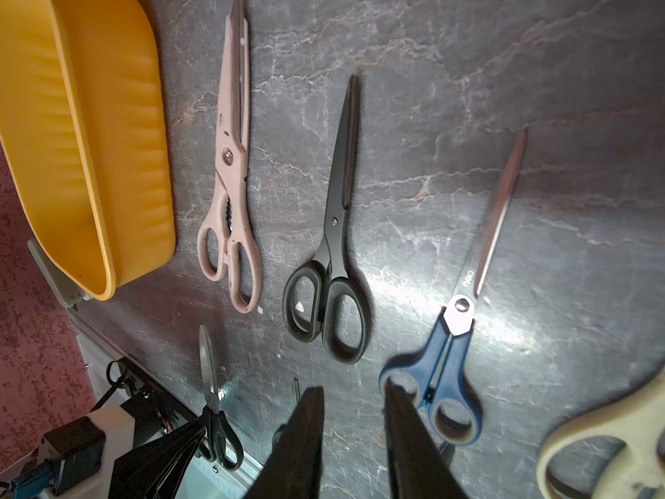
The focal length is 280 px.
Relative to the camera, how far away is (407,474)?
6.1 centimetres

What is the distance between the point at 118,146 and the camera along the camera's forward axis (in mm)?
214

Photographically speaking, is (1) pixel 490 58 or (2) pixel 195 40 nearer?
(1) pixel 490 58

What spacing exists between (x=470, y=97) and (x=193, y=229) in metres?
0.251

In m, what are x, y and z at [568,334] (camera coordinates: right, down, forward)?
(0.115, 0.038, 0.130)

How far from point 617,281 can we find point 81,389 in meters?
0.923

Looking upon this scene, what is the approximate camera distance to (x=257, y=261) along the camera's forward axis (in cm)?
23.0

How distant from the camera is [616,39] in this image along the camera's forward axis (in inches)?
3.69

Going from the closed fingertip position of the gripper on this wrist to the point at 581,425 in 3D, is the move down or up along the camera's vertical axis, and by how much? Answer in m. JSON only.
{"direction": "down", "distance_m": 0.032}

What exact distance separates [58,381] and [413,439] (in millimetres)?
840

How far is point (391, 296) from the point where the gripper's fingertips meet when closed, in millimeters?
90

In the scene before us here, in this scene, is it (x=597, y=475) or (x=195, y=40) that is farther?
(x=195, y=40)

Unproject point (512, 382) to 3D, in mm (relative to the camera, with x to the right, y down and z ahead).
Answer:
(101, 69, 152)

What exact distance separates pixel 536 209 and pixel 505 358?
0.257 ft

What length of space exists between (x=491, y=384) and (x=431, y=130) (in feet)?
0.451

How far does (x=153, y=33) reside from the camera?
0.222m

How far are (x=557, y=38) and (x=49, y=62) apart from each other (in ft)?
1.325

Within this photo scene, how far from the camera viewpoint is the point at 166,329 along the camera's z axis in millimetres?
373

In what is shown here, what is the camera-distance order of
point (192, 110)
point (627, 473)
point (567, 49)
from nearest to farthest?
point (567, 49)
point (627, 473)
point (192, 110)

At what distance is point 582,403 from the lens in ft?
0.446

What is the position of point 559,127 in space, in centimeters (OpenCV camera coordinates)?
(9.4, -4.7, 10.9)

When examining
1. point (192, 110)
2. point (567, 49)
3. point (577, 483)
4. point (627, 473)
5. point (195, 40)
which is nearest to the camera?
point (567, 49)

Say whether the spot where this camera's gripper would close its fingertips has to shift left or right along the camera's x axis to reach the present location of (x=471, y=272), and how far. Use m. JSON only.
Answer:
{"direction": "right", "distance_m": 0.066}

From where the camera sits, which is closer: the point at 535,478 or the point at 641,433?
the point at 641,433

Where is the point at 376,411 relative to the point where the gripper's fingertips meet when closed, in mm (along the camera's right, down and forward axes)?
(28, 68, 121)

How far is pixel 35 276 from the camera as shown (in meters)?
0.544

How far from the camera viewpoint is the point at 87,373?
26.13 inches
